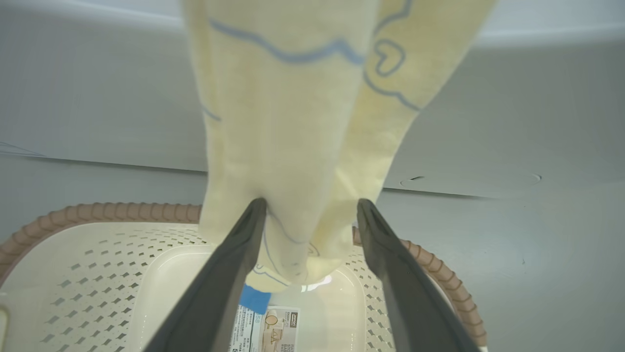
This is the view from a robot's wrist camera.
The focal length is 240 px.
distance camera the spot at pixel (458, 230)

The camera is 32.7 cm from the spot at pixel (458, 230).

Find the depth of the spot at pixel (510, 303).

31.9 cm.

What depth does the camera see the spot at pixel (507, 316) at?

The depth is 31.5 cm.

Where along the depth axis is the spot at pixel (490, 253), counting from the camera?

Looks like 32.9 cm.

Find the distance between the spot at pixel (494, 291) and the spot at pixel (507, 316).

Around 3.9 cm, point to point.

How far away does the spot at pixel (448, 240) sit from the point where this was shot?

Maybe 32.2 cm.

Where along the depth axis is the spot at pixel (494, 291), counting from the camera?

Depth: 31.9 cm.

